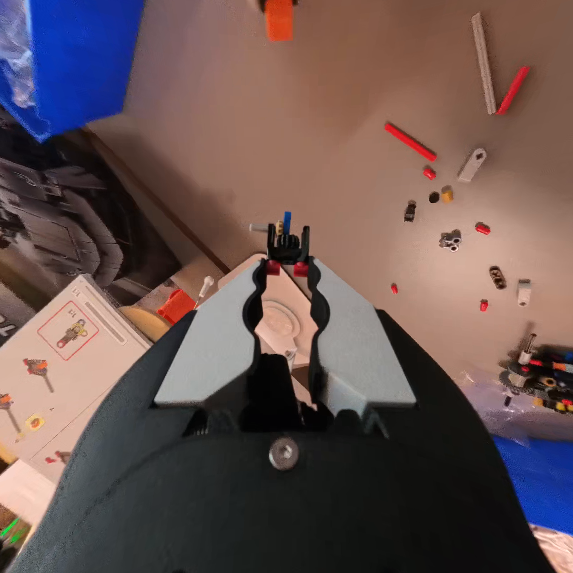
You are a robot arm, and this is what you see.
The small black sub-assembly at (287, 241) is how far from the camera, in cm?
13.6 centimeters
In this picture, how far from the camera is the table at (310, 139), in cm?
22.6 centimeters
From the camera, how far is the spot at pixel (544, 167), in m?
0.169 meters
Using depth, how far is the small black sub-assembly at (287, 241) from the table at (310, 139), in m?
0.146 meters
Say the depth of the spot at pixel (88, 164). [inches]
14.2 inches
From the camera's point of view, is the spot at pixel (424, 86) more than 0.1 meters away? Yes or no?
yes
